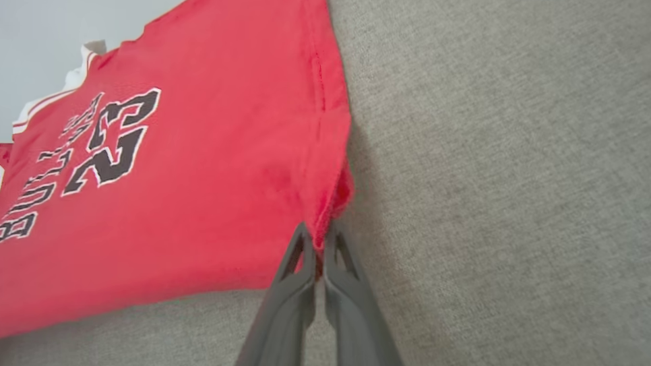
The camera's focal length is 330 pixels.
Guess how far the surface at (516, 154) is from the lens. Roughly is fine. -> 12 cm
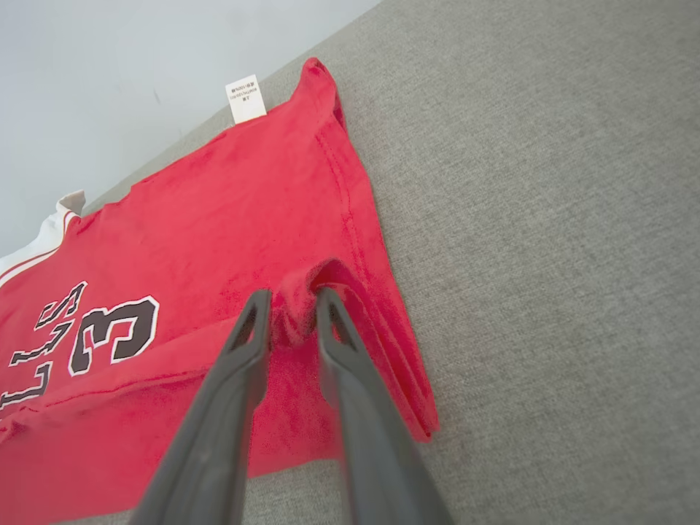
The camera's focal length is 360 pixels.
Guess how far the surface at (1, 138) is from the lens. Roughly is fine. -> 44 cm
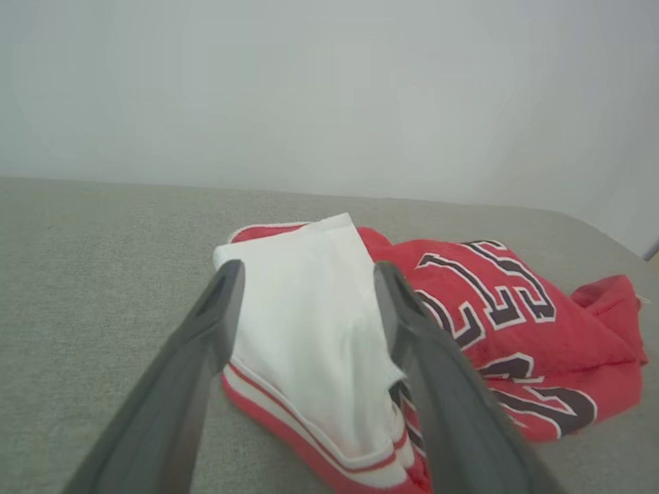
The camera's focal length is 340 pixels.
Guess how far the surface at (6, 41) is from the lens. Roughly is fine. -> 33 cm
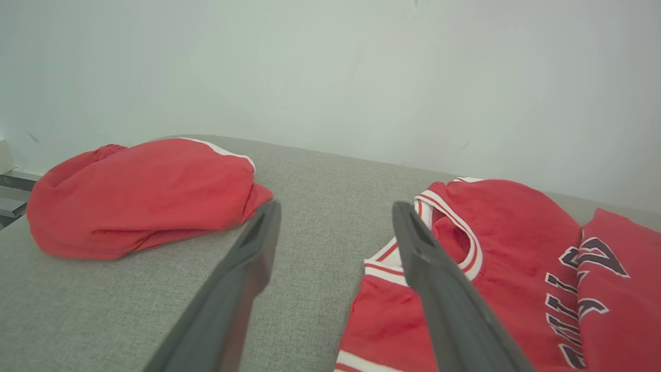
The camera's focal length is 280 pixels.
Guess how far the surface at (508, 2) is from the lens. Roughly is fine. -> 48 cm
